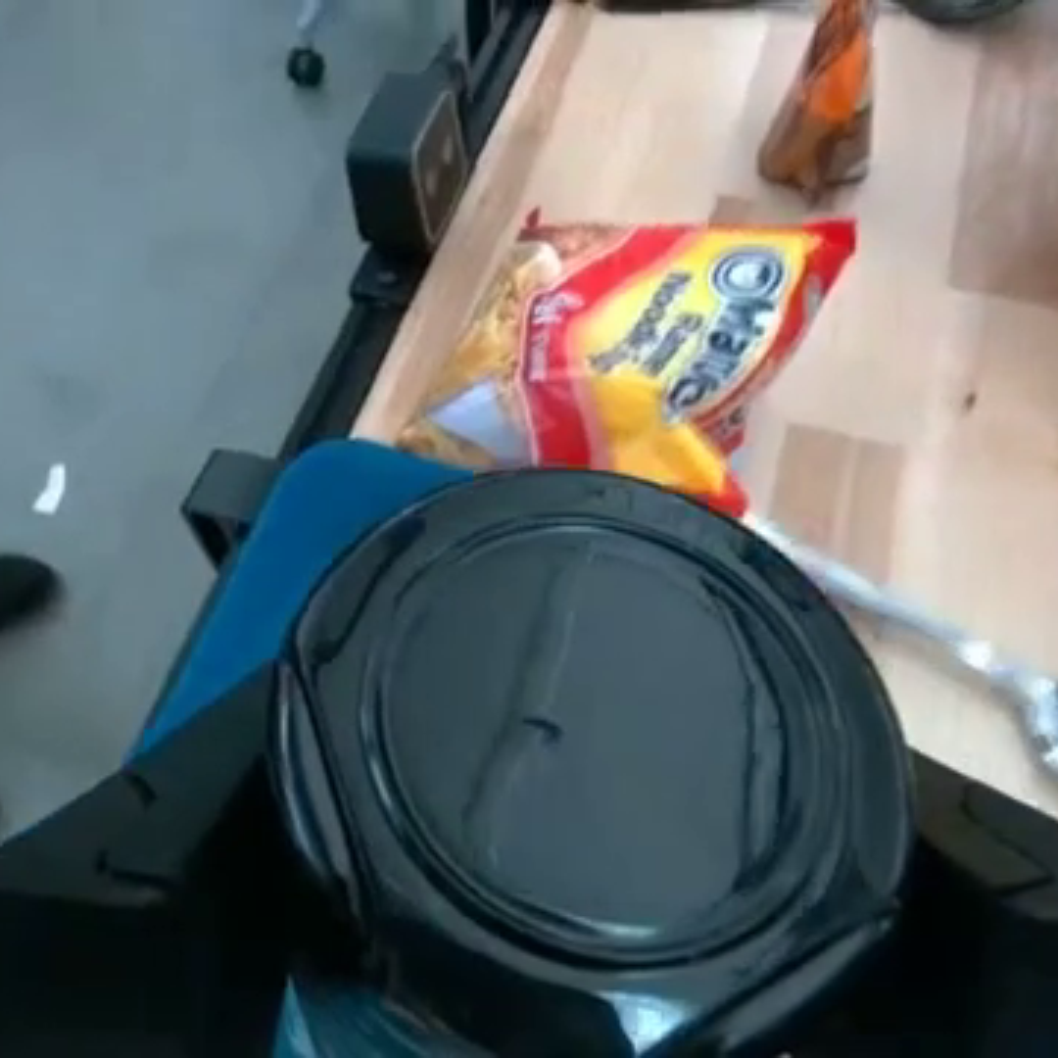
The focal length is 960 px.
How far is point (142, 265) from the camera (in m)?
1.538
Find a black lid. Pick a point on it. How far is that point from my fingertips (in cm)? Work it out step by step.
Where the fingertips would meet: at (518, 696), depth ≈ 10.9 cm
Black lid: at (592, 759), depth ≈ 6.2 cm
Ahead = object depth − fingertip depth = 6.2 − 10.9 = -4.7 cm
Right of the fingertips ≈ 0.0 cm
Down from the fingertips ≈ -0.4 cm
Total distance = √(ahead² + right² + down²) = √((-4.7)² + 0.0² + (-0.4)²) = 4.7 cm
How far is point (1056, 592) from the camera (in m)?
0.285
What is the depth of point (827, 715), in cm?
6.5
